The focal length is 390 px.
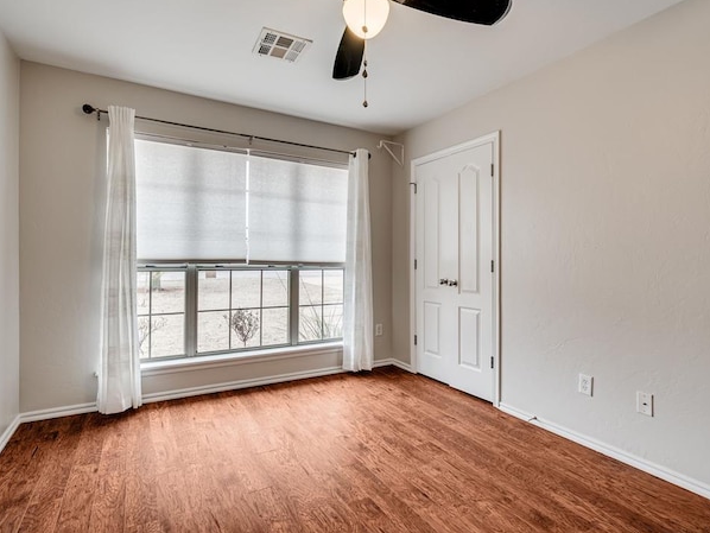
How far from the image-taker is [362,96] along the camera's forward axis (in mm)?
3213

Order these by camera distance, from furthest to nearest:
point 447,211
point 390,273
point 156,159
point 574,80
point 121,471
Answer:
point 390,273 → point 447,211 → point 156,159 → point 574,80 → point 121,471

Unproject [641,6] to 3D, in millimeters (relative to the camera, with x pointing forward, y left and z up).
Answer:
(2088, -1510, 1372)

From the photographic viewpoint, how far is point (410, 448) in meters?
2.43

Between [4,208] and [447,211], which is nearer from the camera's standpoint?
[4,208]

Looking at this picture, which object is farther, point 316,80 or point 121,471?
point 316,80

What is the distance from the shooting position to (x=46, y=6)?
2.06 metres

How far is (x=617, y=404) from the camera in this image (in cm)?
234

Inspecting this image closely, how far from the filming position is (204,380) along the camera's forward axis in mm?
3279

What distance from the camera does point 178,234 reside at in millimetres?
3095

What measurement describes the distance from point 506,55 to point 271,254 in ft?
7.70

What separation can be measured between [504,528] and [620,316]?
137 cm

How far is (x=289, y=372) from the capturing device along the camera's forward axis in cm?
367

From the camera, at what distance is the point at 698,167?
201 centimetres

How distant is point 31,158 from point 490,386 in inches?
147

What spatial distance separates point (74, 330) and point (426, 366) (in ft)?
9.61

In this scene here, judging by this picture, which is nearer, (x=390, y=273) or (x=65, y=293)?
(x=65, y=293)

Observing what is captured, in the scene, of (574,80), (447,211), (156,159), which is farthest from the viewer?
(447,211)

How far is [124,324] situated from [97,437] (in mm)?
732

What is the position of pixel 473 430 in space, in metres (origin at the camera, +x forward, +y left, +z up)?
(2.69, -0.79, -1.10)

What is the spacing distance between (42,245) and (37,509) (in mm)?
1684

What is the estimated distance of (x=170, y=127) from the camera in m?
3.08

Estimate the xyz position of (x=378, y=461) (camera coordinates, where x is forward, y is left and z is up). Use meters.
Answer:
(2.27, -0.13, -1.11)
